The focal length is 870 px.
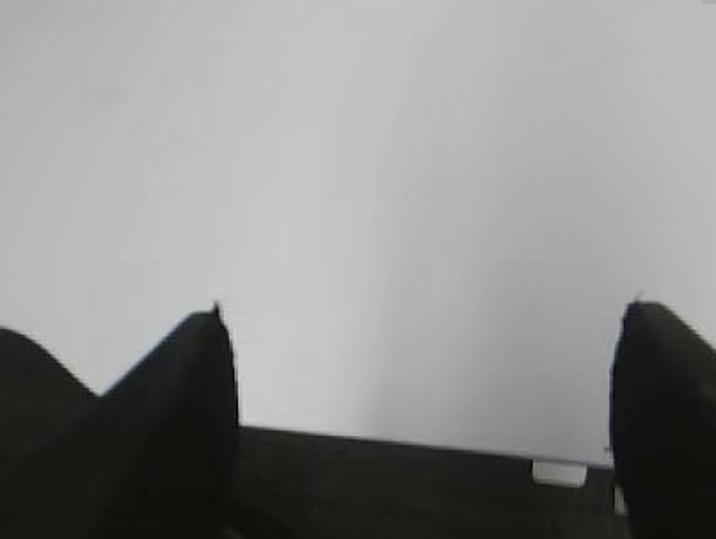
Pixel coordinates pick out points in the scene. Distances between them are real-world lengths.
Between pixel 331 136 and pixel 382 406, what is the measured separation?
0.102 m

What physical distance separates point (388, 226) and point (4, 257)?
0.140 meters

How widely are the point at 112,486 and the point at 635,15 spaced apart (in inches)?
11.95

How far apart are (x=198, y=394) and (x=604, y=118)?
10.12 inches

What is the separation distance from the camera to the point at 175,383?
9.9cm

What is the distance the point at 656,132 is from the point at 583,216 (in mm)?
44

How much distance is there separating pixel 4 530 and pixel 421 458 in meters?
0.256

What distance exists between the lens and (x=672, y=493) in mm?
97

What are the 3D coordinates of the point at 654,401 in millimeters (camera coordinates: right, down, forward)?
(35, 15, 101)

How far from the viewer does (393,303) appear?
31.9 cm

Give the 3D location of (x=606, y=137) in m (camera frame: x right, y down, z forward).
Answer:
(0.094, -0.050, 0.322)

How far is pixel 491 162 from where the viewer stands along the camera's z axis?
324 millimetres

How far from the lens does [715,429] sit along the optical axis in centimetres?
8.6

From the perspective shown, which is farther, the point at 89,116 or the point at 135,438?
the point at 89,116

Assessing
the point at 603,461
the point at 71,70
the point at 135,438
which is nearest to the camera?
the point at 135,438

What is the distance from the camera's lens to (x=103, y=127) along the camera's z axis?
339 mm

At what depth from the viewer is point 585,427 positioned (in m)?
0.305

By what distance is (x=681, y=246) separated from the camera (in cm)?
31.3

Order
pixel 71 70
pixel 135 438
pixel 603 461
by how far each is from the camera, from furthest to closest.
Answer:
pixel 71 70, pixel 603 461, pixel 135 438

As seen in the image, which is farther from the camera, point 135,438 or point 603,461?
point 603,461

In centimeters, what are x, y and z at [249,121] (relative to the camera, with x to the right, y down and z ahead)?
(-4.1, -5.6, 33.5)

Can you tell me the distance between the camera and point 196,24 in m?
0.343

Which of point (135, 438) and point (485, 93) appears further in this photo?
point (485, 93)
